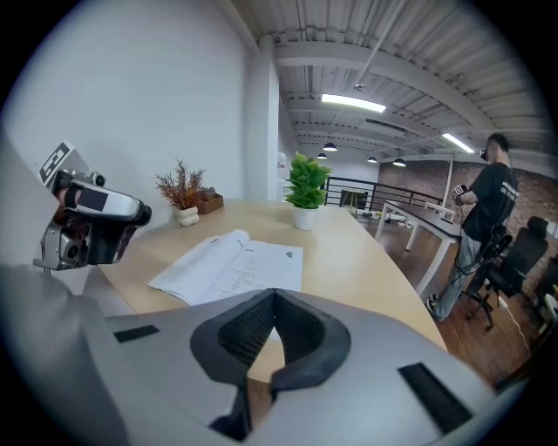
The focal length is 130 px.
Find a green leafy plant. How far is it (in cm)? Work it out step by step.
Position in the image: (309, 175)
Opposite edges: (302, 207), (313, 159)
Size in pixels = √((313 − 302)² + (207 − 159)²) = 49 px
True size ≈ 17.6 cm
Depth = focal length × true size ÷ size in pixels = 130 × 17.6 ÷ 49 = 46.7 cm
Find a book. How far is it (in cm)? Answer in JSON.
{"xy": [227, 265], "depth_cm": 30.1}
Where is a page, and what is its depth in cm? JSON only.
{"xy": [194, 274], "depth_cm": 23.9}
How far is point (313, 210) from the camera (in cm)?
49.6
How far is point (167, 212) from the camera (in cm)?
59.8
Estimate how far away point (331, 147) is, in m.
4.065
